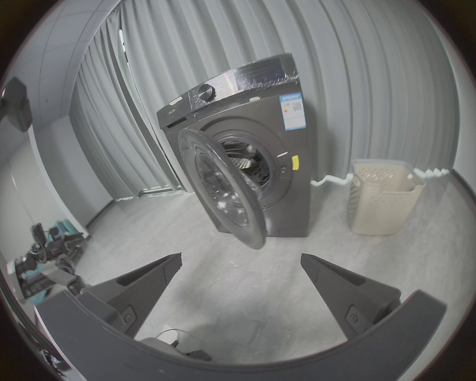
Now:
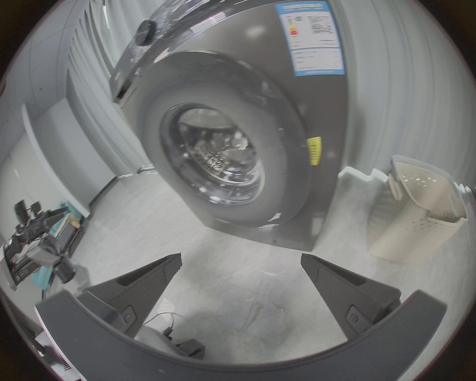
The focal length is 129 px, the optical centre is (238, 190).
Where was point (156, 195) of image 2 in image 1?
[164, 213]
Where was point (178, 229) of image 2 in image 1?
[193, 238]
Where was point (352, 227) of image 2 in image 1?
[335, 217]
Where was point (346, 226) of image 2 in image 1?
[331, 217]
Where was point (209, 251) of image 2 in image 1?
[226, 250]
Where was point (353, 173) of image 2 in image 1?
[332, 180]
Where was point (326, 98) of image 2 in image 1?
[298, 138]
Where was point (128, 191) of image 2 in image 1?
[130, 213]
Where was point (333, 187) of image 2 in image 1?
[308, 180]
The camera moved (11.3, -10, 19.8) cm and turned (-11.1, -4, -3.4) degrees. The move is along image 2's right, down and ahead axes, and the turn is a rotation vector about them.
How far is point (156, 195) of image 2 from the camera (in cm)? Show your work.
Same point in image 1: (164, 213)
Lens distortion: too large to triangulate
Depth ≈ 128.3 cm
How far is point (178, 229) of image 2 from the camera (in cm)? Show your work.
Same point in image 1: (193, 238)
Lens distortion: too large to triangulate
Depth ≈ 82.1 cm
